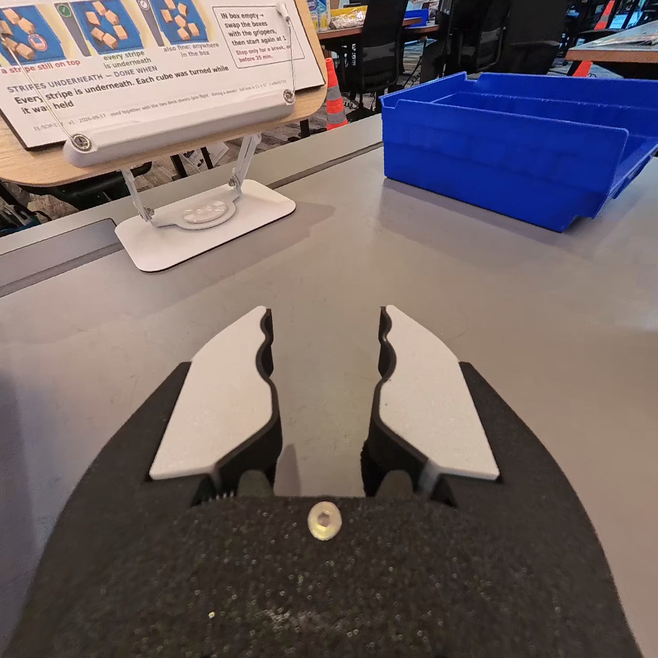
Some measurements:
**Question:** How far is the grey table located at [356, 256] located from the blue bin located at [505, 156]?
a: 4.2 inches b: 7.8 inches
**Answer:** b

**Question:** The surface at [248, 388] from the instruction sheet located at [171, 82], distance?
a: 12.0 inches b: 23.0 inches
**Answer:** a

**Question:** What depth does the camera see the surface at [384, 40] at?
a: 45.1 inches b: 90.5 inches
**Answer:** b

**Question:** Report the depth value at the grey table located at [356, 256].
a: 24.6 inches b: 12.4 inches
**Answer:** b

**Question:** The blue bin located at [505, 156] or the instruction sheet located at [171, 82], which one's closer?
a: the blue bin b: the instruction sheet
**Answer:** b

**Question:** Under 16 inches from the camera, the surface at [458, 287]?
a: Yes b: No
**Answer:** a

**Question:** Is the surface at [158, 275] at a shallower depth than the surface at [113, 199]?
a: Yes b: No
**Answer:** a

